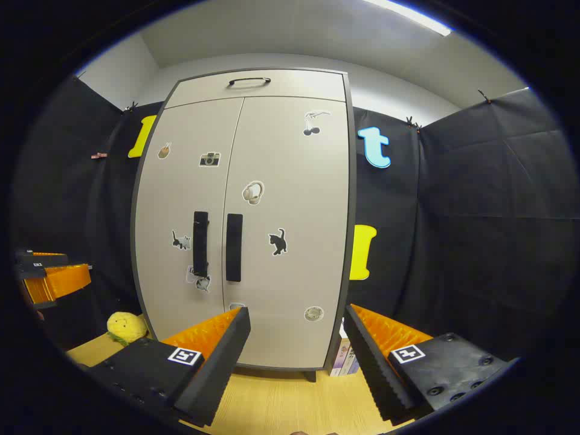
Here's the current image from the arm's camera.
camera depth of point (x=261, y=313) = 37.5 centimetres
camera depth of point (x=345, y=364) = 37.8 centimetres
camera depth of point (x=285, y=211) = 37.1 centimetres
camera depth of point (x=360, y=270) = 81.0 centimetres
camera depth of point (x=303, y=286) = 37.0 centimetres
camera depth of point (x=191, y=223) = 38.0 centimetres
